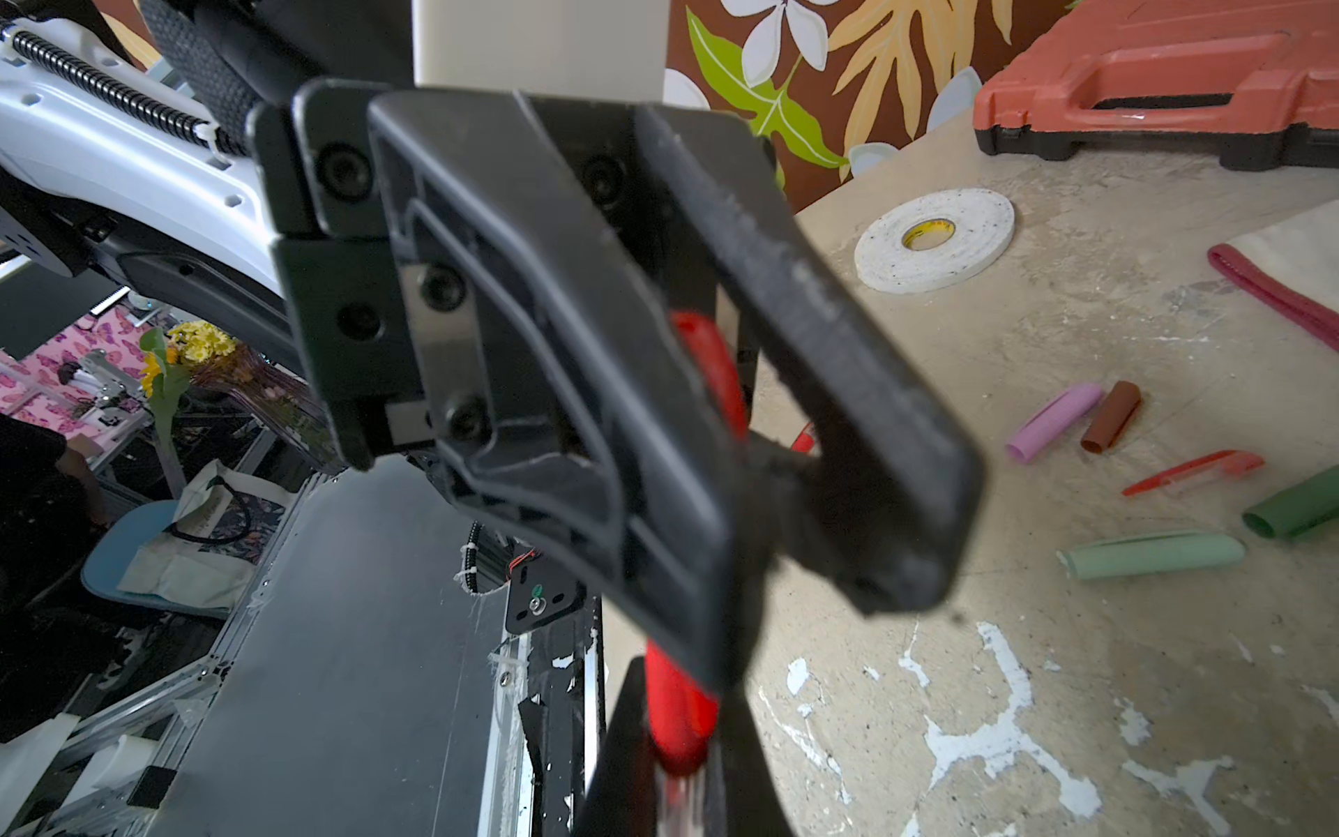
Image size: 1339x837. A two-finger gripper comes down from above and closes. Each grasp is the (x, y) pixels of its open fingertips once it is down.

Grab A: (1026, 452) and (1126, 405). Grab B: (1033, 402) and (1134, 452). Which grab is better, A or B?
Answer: B

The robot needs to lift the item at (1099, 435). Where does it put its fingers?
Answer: [[999, 465], [1153, 389]]

